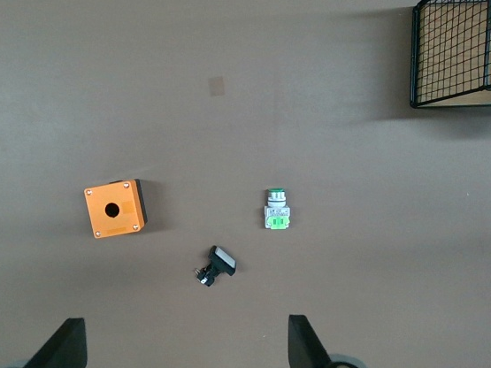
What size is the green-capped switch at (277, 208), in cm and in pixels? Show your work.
Actual size ≈ 6.4 cm
Edges: (277, 188), (277, 228)
Size in pixels = 228 - 188 = 40 px
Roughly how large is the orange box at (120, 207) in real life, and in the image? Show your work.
Actual size ≈ 8.3 cm
Edges: (89, 213), (144, 203)
Size in pixels = √((144 - 89)² + (213 - 203)²) = 56 px
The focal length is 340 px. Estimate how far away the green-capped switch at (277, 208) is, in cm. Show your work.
Depth = focal length · actual size / size in pixels = 340 · 6.4 / 40 = 54.4 cm
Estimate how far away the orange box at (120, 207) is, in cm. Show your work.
Depth = focal length · actual size / size in pixels = 340 · 8.3 / 56 = 50.4 cm
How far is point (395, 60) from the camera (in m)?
0.544
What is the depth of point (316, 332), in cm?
59.7
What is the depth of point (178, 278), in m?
0.586
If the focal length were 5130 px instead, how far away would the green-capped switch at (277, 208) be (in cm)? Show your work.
Depth = focal length · actual size / size in pixels = 5130 · 6.4 / 40 = 820.8 cm
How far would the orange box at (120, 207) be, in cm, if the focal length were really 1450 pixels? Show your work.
Depth = focal length · actual size / size in pixels = 1450 · 8.3 / 56 = 214.9 cm
